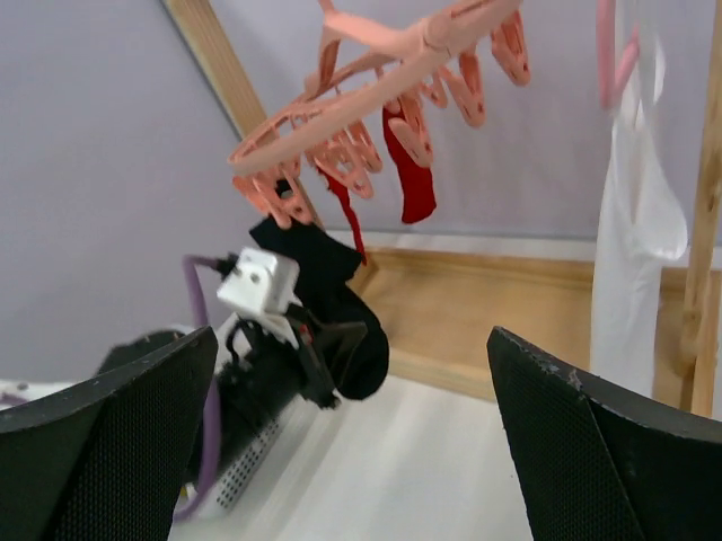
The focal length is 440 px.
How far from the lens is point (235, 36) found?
868mm

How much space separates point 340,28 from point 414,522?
540mm

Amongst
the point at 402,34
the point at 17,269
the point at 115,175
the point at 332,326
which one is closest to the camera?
the point at 402,34

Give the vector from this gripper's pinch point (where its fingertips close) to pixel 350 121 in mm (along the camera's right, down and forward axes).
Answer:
(-4, -136, 184)

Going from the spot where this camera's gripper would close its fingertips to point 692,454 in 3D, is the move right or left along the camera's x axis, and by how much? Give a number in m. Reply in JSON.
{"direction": "right", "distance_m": 0.049}

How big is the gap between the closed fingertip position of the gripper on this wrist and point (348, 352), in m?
0.28

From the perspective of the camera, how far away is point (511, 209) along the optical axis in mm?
817

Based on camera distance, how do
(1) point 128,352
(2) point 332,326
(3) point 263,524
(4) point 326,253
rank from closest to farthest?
(1) point 128,352
(2) point 332,326
(4) point 326,253
(3) point 263,524

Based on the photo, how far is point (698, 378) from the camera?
0.46 m

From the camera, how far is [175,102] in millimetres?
900

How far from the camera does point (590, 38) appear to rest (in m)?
0.57

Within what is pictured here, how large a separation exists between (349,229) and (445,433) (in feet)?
2.01

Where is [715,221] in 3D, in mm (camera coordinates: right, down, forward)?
(296, -44, 365)

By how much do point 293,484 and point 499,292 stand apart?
428mm

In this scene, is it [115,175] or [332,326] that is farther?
[115,175]

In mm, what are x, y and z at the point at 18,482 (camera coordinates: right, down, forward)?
(-48, 30, 62)

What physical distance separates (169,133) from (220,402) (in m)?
0.75

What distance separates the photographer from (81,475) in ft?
0.25

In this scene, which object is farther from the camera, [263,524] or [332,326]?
[263,524]

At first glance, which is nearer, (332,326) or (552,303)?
(332,326)

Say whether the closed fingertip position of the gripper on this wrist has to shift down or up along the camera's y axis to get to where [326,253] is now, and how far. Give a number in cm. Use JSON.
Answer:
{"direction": "up", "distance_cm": 4.1}

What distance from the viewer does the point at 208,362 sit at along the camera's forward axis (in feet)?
0.46

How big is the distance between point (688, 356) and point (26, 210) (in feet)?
3.18

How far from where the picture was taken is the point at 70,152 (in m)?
0.76

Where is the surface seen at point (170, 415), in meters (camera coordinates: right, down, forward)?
(-0.049, 0.036, 0.113)

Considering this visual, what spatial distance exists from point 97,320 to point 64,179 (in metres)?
0.26

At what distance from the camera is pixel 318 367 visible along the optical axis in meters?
0.36
